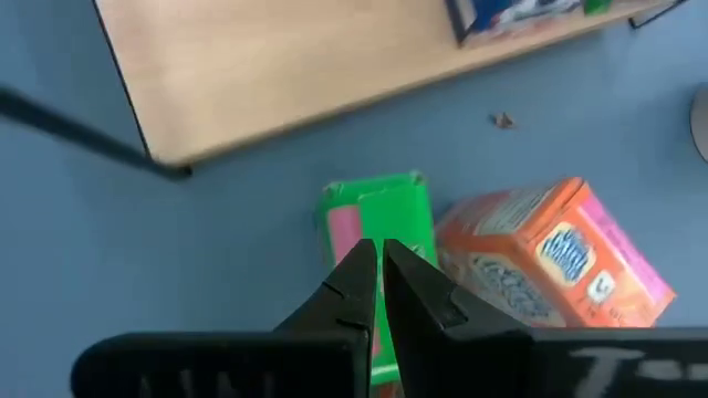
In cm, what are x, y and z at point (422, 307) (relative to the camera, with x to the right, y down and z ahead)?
(1.3, 2.0, 6.7)

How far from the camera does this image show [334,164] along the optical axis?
25.9cm

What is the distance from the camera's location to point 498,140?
0.914 ft

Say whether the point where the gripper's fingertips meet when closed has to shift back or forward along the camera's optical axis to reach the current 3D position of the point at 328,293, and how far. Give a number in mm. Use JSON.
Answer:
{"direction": "back", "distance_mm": 38}

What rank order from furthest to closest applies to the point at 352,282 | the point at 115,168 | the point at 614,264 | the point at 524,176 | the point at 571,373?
the point at 524,176 > the point at 115,168 > the point at 614,264 > the point at 352,282 > the point at 571,373

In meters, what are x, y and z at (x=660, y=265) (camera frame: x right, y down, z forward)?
(0.248, 0.054, 0.287)

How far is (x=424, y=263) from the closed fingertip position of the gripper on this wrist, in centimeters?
2.3

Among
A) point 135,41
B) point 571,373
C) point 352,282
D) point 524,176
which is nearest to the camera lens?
point 571,373

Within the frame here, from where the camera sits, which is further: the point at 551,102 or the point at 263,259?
the point at 551,102

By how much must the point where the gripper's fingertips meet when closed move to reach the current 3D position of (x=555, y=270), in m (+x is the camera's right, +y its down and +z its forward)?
(0.072, 0.011, 0.037)

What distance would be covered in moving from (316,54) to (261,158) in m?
0.079

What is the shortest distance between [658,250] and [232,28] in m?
0.359

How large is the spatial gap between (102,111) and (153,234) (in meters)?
0.091

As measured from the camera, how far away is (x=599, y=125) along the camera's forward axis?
0.293 m

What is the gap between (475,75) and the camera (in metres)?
0.282

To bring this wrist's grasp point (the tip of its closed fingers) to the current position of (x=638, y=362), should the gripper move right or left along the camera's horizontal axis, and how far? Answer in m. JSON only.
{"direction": "right", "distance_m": 0.018}

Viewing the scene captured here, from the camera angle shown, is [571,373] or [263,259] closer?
[571,373]

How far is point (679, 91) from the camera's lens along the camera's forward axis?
1.009ft

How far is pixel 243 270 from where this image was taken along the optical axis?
0.243 meters

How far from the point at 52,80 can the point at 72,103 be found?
20 millimetres

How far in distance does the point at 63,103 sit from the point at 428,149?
25.3cm

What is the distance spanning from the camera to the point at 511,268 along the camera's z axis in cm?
16.2

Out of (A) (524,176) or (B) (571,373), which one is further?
(A) (524,176)

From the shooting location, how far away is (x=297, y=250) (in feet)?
0.817

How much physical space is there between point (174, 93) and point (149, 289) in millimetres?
125

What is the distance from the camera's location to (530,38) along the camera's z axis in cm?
24.2

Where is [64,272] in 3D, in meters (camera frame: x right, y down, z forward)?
(-0.183, 0.047, 0.227)
